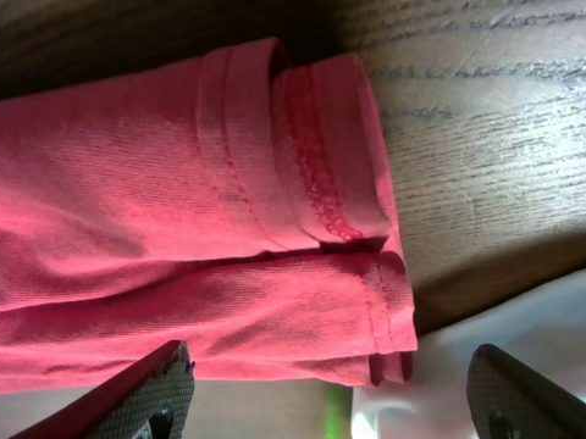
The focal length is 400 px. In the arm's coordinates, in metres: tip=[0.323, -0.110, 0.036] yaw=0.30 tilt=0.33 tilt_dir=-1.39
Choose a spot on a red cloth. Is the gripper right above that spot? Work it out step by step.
Red cloth: pixel (169, 209)
Going straight down, the gripper lands at: (333, 281)
Gap right in the picture ≈ -0.037 m
Gap up in the picture ≈ 0.030 m
Picture right, in the arm's axes = (cos(yaw), sin(yaw)) = (cos(0.30), sin(0.30)) = (0.955, 0.296)
Picture up, in the arm's axes = (-sin(yaw), cos(yaw)) = (-0.296, 0.955)
Move = gap right * picture right + gap up * picture up = -0.037 * (0.955, 0.296) + 0.030 * (-0.296, 0.955) = (-0.044, 0.018) m
New position = tip + move = (0.323, -0.110) + (-0.044, 0.018) = (0.279, -0.092) m
Distance to move = sqrt((-0.044)^2 + 0.018^2) = 0.048 m
Lined up (within 0.02 m)? 0.048 >= 0.02, so no
